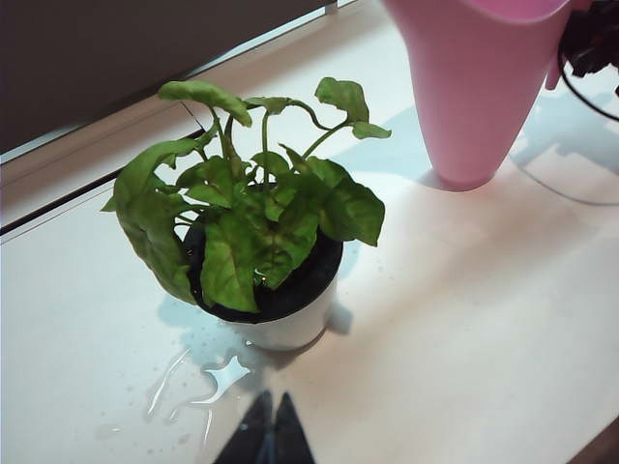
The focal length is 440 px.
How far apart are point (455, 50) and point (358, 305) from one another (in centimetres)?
25.3

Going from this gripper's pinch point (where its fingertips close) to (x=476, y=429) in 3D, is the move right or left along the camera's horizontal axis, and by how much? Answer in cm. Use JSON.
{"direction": "right", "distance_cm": 14.5}

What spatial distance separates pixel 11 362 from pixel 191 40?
0.495 meters

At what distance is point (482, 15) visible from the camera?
318 mm

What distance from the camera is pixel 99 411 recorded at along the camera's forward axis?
41.9cm

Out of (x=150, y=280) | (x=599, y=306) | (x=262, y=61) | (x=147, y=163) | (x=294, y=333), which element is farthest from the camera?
(x=262, y=61)

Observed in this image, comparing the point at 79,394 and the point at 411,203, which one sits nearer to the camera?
the point at 79,394

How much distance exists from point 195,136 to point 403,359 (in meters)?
0.425

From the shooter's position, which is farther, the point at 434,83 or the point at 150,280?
the point at 150,280

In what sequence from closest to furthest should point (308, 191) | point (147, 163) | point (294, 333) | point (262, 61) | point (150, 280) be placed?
1. point (147, 163)
2. point (308, 191)
3. point (294, 333)
4. point (150, 280)
5. point (262, 61)

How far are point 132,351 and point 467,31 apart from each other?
42.3cm

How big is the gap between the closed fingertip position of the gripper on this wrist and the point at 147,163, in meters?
0.157

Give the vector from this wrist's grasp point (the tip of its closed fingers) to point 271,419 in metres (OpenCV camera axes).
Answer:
(-0.033, 0.130, 0.304)

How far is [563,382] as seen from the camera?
0.392 meters

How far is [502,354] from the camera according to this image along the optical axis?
41.1cm

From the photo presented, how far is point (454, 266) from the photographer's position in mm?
470

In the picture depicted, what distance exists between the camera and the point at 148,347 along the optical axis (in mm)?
453

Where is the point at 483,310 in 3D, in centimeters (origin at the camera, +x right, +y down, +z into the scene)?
(16.4, 7.7, 43.8)

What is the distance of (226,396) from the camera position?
41.5 cm

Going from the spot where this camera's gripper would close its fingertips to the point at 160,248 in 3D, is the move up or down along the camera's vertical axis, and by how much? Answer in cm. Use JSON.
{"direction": "up", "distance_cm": 3.0}

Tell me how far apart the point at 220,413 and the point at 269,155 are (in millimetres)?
244

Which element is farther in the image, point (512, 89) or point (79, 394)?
point (79, 394)

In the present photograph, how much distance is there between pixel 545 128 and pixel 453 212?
0.613 feet

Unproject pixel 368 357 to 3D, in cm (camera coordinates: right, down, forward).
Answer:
(4.9, 11.9, 42.3)

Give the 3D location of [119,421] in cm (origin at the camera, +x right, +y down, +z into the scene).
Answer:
(-18.5, 17.6, 41.2)

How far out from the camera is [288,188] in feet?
0.900

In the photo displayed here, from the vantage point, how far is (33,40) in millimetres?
550
